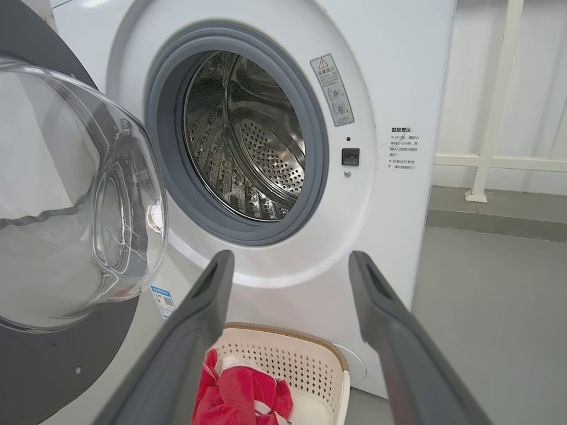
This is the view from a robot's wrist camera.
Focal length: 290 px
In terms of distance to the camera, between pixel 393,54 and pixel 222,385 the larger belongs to pixel 222,385.
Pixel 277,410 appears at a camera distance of 48.8 centimeters.
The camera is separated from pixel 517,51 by 105.5 centimeters.
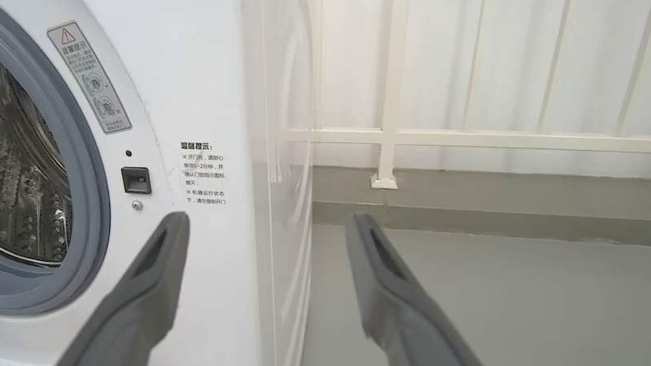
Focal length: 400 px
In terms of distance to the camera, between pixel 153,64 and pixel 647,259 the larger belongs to pixel 647,259.
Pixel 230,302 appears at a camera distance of 30.9 centimeters.
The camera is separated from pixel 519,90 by 127.0 centimeters.
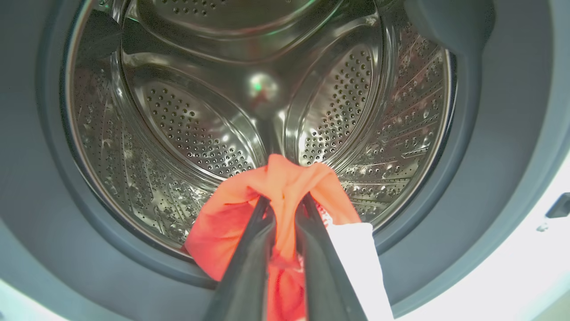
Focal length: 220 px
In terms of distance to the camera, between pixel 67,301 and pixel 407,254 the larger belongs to pixel 407,254.
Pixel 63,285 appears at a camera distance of 15.6 centimeters.
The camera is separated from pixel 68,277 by 15.6 centimeters.
